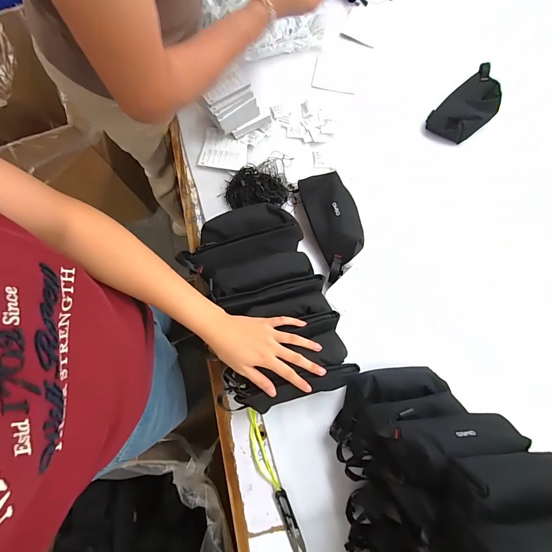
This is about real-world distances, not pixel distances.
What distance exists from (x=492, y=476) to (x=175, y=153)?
748 mm

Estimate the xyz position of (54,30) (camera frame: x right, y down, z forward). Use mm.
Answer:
(-344, -382, 464)

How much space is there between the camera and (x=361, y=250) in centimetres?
58.6

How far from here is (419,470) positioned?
0.376 m

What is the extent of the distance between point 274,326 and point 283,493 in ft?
0.903

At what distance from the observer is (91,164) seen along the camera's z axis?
1.001m

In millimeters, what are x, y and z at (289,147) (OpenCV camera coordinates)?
(29, -275, 641)

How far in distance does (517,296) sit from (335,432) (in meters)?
0.538

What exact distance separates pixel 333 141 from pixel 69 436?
658 millimetres

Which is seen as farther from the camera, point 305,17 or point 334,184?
point 305,17

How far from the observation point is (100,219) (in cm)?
33.7

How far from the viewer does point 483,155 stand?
662 mm

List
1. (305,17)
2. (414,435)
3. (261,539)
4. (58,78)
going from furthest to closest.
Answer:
(305,17), (58,78), (261,539), (414,435)

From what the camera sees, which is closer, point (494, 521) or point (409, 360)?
point (494, 521)

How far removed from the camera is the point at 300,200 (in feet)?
2.019

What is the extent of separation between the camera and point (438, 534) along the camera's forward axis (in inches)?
13.32

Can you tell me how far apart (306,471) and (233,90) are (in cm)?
70.1

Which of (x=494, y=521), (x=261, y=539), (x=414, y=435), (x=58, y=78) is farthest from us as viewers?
(x=58, y=78)

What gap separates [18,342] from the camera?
0.200 meters

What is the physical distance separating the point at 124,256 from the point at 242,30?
37.6cm

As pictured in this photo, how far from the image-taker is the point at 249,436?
507 mm

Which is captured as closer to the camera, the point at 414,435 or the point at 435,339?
the point at 414,435

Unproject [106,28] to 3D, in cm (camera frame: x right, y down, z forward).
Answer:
(-19.6, -28.7, 34.5)
